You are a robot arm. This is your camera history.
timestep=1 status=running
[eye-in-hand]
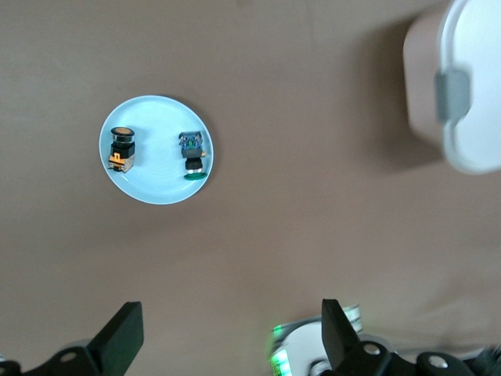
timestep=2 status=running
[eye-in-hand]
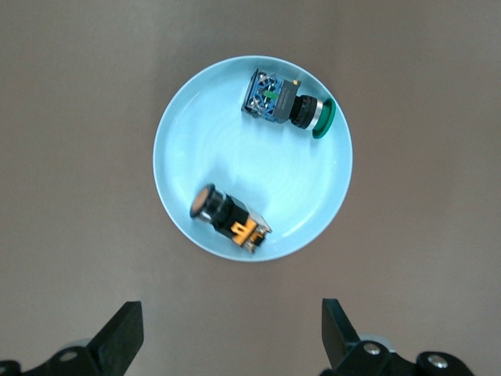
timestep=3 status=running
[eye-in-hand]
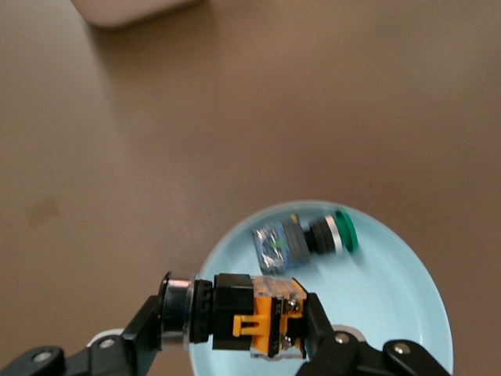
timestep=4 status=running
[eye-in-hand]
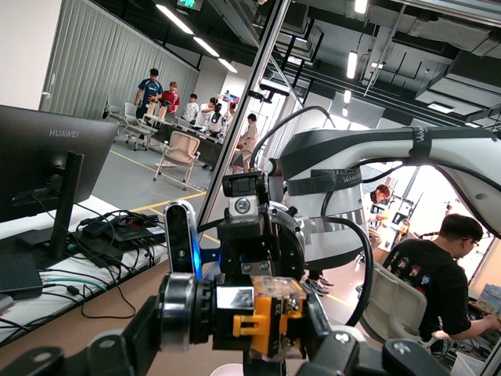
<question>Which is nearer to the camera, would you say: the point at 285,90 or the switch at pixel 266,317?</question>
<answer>The switch at pixel 266,317.</answer>
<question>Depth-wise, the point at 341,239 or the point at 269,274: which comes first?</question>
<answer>The point at 269,274.</answer>
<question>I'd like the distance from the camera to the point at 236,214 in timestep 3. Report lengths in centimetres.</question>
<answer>Approximately 27.9 cm.</answer>
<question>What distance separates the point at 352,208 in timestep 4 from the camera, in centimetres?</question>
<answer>Approximately 37.4 cm.</answer>
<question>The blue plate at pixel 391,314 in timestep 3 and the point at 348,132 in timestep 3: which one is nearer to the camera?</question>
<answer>The blue plate at pixel 391,314 in timestep 3.</answer>
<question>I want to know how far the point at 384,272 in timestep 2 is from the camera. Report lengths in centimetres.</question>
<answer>Approximately 34.4 cm.</answer>
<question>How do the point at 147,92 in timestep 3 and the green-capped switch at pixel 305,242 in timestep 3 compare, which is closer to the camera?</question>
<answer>The green-capped switch at pixel 305,242 in timestep 3.</answer>
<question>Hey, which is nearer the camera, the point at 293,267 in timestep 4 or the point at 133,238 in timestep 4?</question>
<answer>The point at 293,267 in timestep 4.</answer>
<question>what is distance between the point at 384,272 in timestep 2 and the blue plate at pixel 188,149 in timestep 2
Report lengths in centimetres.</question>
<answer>Approximately 25.5 cm.</answer>
